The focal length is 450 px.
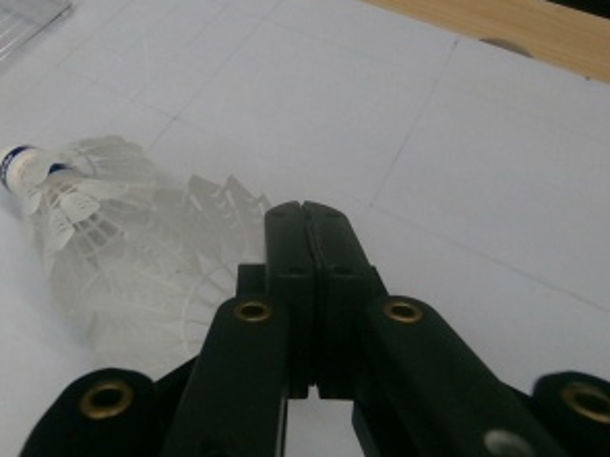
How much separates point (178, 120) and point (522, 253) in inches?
7.54

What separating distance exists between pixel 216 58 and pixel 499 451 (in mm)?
273

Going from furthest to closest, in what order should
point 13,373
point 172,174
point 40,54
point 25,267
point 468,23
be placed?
1. point 468,23
2. point 40,54
3. point 172,174
4. point 25,267
5. point 13,373

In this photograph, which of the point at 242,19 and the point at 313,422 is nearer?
the point at 313,422

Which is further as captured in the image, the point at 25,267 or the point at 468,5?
the point at 468,5

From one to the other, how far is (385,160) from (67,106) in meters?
0.184

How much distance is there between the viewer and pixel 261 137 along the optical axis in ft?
0.814

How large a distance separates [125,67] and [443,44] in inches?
7.98

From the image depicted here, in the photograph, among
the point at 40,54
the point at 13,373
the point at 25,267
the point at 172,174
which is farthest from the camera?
the point at 40,54

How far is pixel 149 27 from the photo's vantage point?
28.7 cm

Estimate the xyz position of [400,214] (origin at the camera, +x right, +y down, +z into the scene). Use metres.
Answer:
(0.047, -0.007, 0.230)

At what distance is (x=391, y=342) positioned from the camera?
67mm

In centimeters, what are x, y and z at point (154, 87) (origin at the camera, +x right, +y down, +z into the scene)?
(-9.0, -8.4, 26.1)

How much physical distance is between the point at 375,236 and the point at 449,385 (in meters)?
0.166

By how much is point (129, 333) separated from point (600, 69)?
341 millimetres

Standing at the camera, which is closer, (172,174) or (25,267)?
(25,267)

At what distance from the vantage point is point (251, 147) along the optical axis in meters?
0.244

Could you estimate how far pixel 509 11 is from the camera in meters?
0.343

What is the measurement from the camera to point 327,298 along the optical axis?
0.081m

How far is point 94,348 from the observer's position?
0.604ft

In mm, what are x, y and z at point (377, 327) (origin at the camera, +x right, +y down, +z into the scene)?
(11, 15, 71)

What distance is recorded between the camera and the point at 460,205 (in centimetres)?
23.6

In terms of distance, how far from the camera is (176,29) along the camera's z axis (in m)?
0.288
